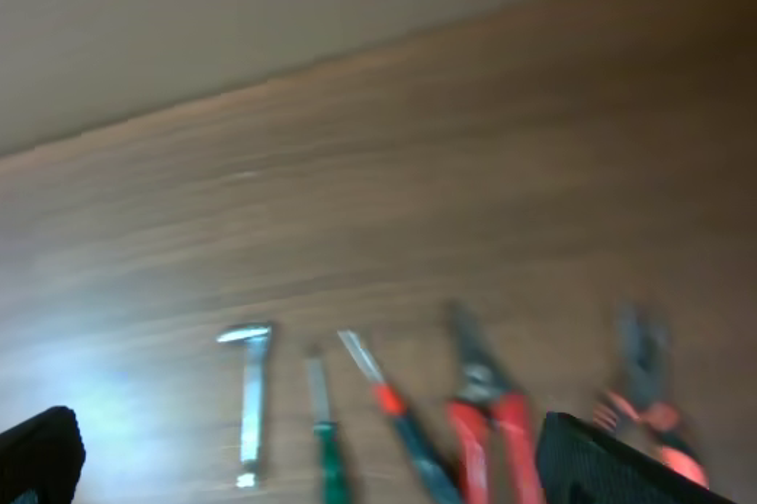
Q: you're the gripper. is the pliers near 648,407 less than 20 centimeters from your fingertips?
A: no
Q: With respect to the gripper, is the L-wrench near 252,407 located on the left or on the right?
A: left
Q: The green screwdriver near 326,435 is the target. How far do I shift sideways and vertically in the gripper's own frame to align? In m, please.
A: right 0.011, down 0.195
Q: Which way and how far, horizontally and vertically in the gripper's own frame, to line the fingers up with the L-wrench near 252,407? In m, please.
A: left 0.048, down 0.196
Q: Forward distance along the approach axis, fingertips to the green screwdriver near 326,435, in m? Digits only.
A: 0.195
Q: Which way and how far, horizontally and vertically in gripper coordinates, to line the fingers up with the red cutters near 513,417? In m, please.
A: right 0.139, down 0.162
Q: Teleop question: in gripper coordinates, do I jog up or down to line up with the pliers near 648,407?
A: down
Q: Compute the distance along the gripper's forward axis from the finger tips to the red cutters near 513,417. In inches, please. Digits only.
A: 7.0
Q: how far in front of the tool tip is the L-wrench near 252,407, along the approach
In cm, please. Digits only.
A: 22.5
